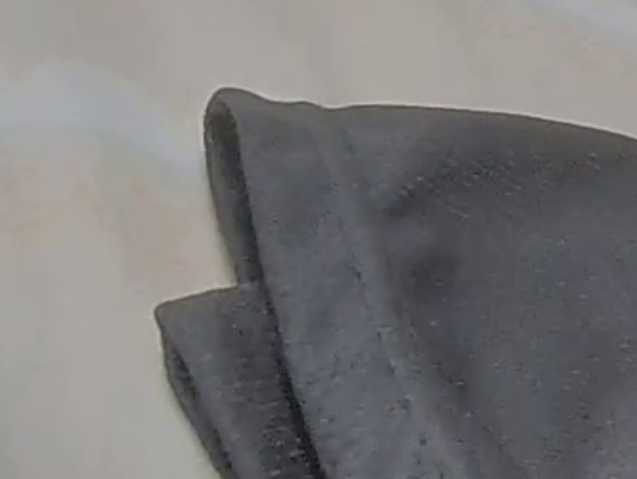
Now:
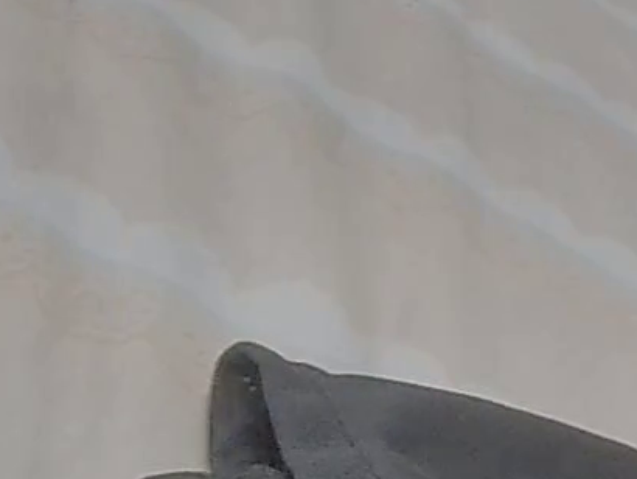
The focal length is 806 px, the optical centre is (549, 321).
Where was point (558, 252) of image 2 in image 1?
[553, 14]
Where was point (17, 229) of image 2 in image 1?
out of view
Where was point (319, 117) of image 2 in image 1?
out of view
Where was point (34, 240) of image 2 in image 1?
out of view
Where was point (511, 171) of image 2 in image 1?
out of view
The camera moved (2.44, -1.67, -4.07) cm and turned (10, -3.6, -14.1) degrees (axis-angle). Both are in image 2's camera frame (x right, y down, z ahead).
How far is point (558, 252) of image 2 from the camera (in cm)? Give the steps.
In image 1: (553, 14)
Lens distortion: too large to triangulate
Depth by eye ≈ 23.9 cm
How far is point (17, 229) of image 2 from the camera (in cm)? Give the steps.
In image 1: out of view, so can't triangulate
Depth by eye ≈ 15.1 cm
